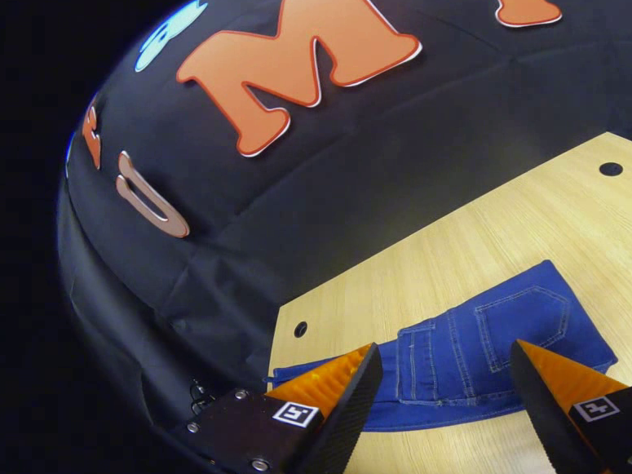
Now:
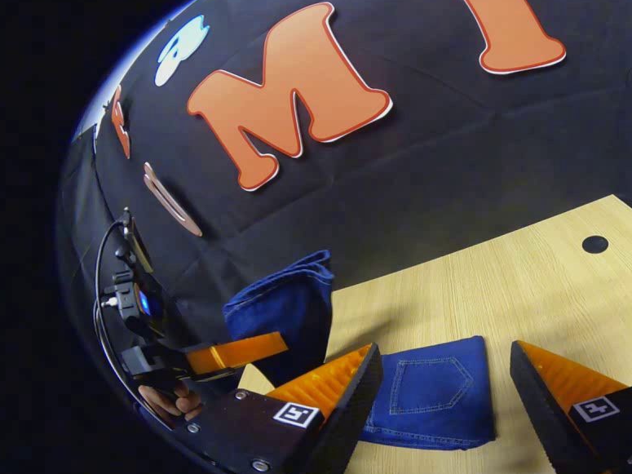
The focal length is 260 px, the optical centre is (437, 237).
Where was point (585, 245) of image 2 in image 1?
[602, 171]
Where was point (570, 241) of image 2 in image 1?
[587, 169]
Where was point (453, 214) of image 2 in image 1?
[476, 157]
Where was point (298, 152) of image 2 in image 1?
[315, 101]
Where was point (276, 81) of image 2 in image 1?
[294, 31]
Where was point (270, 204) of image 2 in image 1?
[275, 171]
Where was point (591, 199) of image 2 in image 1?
[590, 137]
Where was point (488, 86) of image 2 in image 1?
[504, 36]
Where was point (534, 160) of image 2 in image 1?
[544, 101]
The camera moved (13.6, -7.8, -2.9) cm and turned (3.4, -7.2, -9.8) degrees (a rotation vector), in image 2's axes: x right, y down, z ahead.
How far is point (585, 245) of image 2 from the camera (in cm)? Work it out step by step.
In image 1: (602, 171)
Lens distortion: too large to triangulate
Depth by eye ≈ 43.6 cm
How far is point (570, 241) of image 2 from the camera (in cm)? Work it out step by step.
In image 1: (587, 169)
Lens distortion: too large to triangulate
Depth by eye ≈ 46.7 cm
